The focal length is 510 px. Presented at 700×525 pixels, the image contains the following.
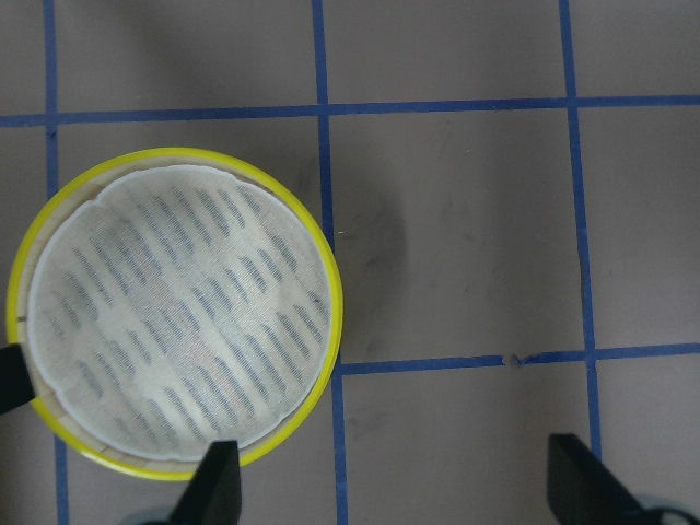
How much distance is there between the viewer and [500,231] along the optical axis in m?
0.471

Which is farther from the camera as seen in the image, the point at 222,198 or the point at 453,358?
the point at 453,358

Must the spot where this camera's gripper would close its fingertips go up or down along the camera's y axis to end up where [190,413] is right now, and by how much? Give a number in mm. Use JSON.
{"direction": "down", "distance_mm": 55}

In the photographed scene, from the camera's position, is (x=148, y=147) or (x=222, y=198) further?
(x=148, y=147)

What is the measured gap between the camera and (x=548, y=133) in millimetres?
477

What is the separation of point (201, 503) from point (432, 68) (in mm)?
442

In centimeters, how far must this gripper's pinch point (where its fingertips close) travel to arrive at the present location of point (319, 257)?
22.0

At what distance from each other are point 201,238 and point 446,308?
0.742 feet

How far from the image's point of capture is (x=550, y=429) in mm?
467

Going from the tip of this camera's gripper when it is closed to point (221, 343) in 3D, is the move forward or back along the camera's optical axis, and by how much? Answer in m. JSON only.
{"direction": "forward", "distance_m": 0.217}

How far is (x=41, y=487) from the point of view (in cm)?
44.0

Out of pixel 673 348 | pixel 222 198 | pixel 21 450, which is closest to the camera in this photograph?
pixel 222 198

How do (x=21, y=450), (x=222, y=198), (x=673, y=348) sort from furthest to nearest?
(x=673, y=348) > (x=21, y=450) > (x=222, y=198)

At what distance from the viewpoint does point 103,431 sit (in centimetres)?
36.5

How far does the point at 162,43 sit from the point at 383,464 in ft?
1.416

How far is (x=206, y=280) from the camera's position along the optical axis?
0.376m

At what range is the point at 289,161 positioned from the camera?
0.462m

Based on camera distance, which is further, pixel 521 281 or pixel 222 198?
pixel 521 281

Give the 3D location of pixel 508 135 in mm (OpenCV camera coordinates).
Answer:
(142, -117, 475)

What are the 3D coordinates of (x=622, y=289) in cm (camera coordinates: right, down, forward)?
(24.8, 2.8, 47.1)

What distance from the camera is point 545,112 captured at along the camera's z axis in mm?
477

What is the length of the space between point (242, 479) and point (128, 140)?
321 mm

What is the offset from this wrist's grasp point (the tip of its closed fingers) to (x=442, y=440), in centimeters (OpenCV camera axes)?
(6.8, 10.5, 30.2)

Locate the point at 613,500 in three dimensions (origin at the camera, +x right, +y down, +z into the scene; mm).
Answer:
(56, 53, 110)

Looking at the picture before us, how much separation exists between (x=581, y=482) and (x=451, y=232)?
356 mm

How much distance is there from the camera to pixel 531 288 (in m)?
0.469

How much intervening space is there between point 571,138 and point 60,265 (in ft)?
1.471
